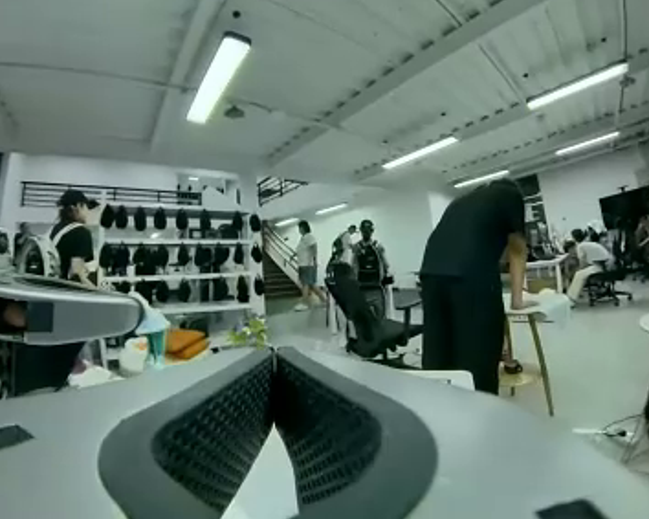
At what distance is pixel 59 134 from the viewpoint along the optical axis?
234.5 centimetres

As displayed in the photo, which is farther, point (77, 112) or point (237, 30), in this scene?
point (77, 112)

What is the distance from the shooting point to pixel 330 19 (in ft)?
5.48

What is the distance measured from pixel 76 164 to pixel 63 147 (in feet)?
11.29

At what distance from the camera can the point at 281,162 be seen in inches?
160.68

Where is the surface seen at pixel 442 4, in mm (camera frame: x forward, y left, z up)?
(1570, -1019, 1909)

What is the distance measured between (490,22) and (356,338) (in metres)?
2.80

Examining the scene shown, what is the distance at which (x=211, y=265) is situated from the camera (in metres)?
3.23

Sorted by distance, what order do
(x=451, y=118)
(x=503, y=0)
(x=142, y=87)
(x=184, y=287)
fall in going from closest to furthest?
(x=503, y=0) < (x=142, y=87) < (x=184, y=287) < (x=451, y=118)

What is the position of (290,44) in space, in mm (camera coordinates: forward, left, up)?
(1903, 235, 1810)

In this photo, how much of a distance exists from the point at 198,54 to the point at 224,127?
4.562 ft

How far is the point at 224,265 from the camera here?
334.0 centimetres

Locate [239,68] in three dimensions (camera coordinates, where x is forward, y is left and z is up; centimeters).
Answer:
(210.0, 75.5, 176.7)

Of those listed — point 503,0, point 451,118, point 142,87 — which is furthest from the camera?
point 451,118

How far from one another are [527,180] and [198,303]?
248.73 inches

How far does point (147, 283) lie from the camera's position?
266.2 centimetres

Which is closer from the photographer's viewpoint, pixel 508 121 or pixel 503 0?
pixel 503 0

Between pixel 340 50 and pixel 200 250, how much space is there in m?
2.66

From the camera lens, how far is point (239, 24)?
158.1cm

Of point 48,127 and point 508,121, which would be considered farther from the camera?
point 508,121

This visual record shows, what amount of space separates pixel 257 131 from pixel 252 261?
1.77 m

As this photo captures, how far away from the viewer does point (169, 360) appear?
7.448ft

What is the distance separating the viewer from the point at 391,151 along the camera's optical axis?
14.822 ft
